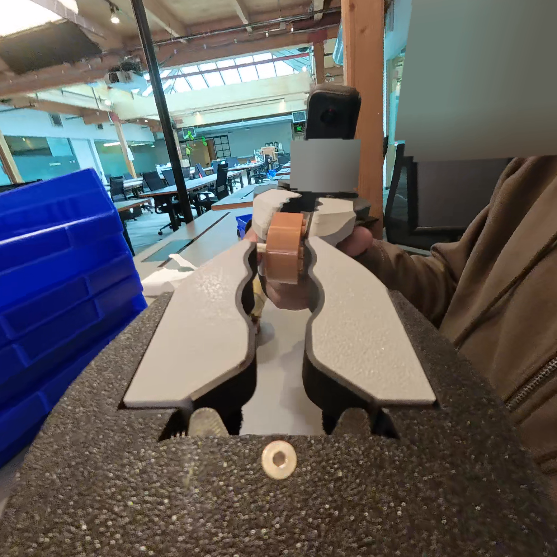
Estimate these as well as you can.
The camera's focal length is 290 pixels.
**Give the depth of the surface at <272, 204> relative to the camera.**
0.178 m.

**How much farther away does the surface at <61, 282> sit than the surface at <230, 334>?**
by 0.197 m

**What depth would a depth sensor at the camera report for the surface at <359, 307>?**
Estimated at 0.087 m.

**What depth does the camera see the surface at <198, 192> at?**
4.587 m or so.

